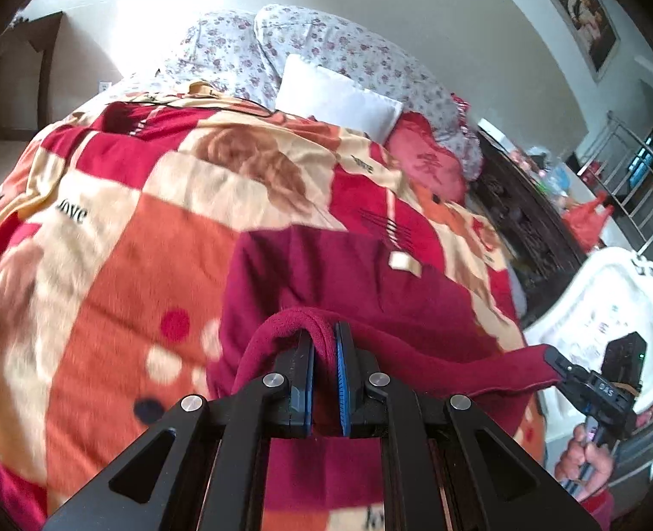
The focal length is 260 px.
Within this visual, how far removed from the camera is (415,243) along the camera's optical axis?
490 millimetres

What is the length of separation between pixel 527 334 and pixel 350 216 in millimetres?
675

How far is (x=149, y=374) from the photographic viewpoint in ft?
0.544

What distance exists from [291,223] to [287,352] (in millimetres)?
182

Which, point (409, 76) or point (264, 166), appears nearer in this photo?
point (264, 166)

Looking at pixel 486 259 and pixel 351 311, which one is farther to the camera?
pixel 486 259

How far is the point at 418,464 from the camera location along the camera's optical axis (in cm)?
4.7

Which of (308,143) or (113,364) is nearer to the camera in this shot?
(113,364)

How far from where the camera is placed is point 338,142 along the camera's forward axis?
0.509 metres

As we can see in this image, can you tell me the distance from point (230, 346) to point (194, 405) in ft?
0.465

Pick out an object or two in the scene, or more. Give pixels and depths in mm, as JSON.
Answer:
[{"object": "dark red fleece garment", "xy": [369, 282], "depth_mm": 302}, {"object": "dark carved wooden cabinet", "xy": [528, 218], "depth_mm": 950}, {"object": "patterned bed blanket", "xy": [125, 243], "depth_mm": 205}]

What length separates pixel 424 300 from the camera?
0.327m

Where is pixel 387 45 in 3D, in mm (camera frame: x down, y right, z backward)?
(-782, 220, -678)

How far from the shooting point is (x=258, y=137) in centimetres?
36.4

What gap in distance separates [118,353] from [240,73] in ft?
2.687

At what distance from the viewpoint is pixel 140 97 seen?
35.7 centimetres

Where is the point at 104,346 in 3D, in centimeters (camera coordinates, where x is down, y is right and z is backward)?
(6.7, -18.3, -15.2)

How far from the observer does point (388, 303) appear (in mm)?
308
